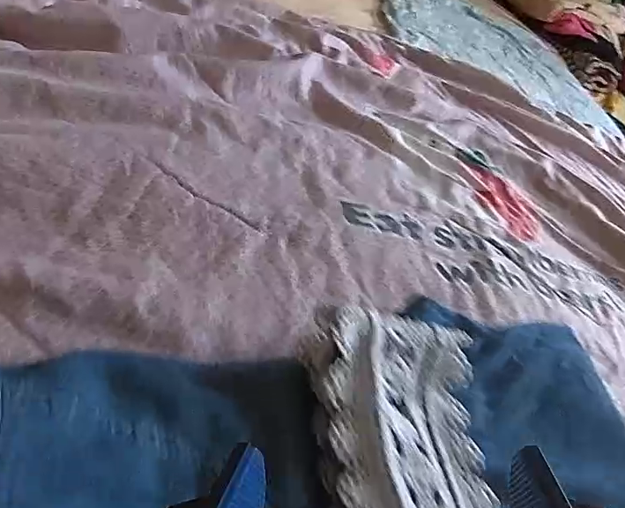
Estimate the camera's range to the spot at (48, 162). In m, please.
0.255 m
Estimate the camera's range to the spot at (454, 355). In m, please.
0.218 m
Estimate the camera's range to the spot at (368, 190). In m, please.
0.346 m
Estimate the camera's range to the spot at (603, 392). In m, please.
0.240 m
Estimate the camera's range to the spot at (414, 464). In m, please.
0.174 m
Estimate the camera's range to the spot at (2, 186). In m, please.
0.235 m
